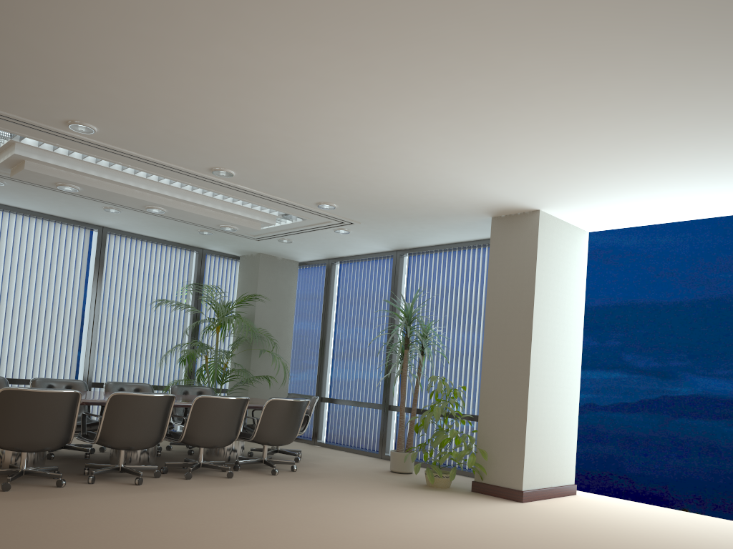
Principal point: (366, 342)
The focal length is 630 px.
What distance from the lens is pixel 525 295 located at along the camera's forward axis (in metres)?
6.64

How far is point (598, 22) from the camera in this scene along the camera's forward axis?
321cm

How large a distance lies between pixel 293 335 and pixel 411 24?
8015 mm

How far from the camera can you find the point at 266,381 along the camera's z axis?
10.4 m

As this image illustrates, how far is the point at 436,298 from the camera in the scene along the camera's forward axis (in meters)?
8.82

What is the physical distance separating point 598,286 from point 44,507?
1185 inches

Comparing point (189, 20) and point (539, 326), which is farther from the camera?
point (539, 326)

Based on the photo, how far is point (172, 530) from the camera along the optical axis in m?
4.35

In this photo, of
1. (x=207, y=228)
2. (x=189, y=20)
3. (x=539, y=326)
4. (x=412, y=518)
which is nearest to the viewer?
(x=189, y=20)

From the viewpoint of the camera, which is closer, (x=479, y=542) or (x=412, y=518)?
(x=479, y=542)

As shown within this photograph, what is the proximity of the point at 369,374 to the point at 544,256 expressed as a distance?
3676 mm

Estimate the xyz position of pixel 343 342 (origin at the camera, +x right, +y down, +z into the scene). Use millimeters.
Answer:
(-371, 8, 10071)

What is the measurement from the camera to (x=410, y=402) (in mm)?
8906

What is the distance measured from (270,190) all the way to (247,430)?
3.19 m

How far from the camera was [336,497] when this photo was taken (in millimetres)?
5943

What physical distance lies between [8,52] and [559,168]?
13.6 feet

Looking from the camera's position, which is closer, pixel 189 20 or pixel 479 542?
pixel 189 20

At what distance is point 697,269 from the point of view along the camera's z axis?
97.3 ft

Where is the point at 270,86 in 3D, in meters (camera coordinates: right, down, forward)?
(-0.64, -1.71, 4.22)

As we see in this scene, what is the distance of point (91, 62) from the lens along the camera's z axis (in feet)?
13.4

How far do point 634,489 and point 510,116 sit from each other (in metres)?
29.3

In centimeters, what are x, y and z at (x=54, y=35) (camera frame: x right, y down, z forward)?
(-186, -183, 376)

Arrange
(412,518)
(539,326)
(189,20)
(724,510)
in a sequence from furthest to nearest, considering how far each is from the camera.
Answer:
1. (724,510)
2. (539,326)
3. (412,518)
4. (189,20)
